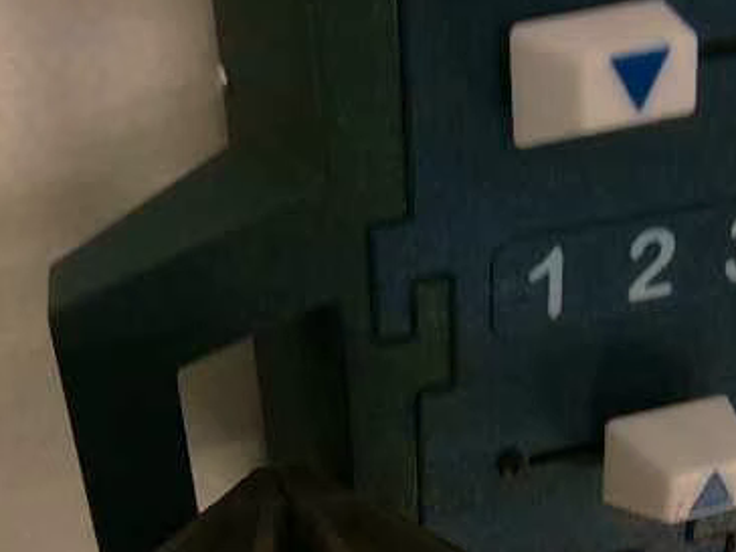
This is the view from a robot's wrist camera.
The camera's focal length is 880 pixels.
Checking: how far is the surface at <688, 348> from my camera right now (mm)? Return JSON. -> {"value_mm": 132}
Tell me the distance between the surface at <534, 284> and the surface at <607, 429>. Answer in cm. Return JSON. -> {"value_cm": 2.8}
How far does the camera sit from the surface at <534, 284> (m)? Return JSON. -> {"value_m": 0.118}
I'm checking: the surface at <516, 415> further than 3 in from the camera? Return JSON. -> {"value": true}
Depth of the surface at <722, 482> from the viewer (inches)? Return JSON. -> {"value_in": 5.0}
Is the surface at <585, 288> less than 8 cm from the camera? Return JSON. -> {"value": false}
